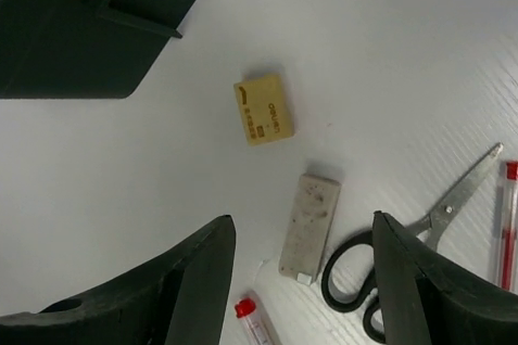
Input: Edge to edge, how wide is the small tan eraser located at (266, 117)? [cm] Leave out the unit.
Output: 2.3
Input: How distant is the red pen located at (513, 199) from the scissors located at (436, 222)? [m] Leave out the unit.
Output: 0.037
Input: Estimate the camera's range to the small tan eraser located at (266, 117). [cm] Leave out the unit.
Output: 21.4
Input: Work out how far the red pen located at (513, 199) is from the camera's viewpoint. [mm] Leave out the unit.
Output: 199
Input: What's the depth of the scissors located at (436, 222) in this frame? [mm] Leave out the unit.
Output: 210
